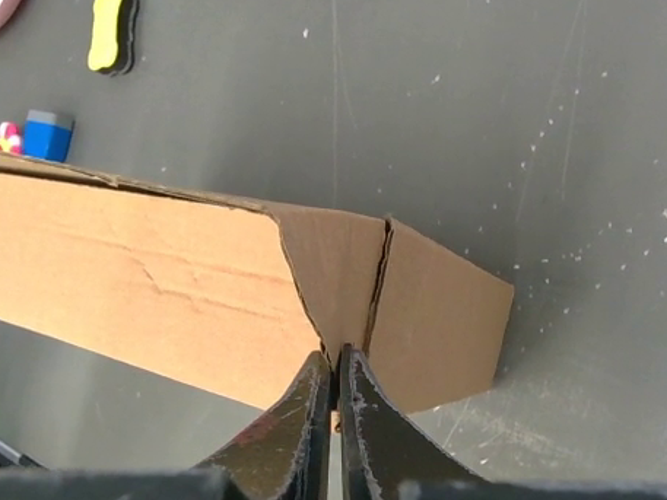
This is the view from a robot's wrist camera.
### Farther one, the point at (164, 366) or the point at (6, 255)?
The point at (6, 255)

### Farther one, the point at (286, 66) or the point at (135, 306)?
The point at (286, 66)

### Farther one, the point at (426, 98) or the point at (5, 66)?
The point at (5, 66)

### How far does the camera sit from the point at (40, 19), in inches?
~23.4 in

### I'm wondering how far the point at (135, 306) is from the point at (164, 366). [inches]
~1.0 in

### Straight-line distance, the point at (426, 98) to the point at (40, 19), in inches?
~17.5 in

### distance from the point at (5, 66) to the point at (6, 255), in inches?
~18.6 in

